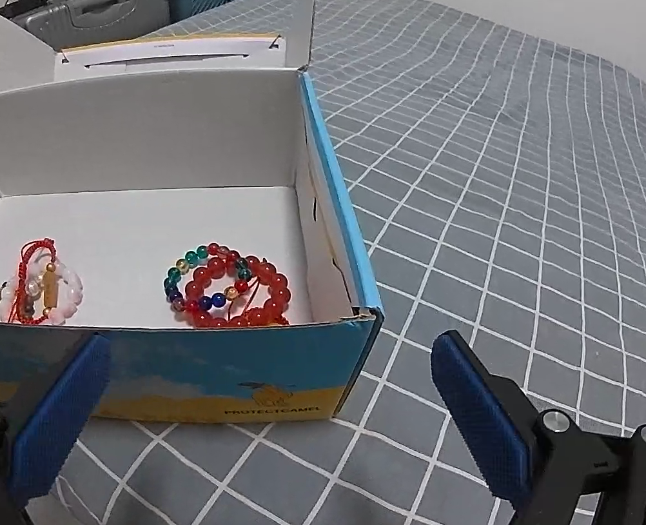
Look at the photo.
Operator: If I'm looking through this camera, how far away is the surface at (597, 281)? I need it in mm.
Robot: About 332 mm.
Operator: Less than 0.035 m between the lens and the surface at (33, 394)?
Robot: nope
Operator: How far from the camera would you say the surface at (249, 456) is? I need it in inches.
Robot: Close to 8.0 in.
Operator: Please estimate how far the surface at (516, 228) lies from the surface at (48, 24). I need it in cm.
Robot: roughly 95.4 cm
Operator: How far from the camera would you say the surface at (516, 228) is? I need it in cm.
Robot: Approximately 37.7 cm.
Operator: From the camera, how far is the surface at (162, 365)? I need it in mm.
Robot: It's roughly 155 mm from the lens.
